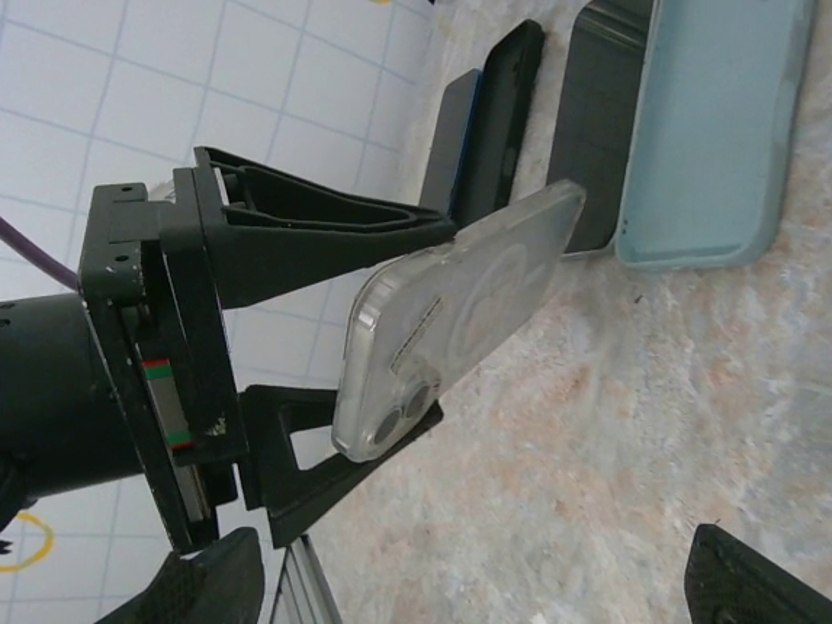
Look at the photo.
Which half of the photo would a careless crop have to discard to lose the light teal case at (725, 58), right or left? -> right
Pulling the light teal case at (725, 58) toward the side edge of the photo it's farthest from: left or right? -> left
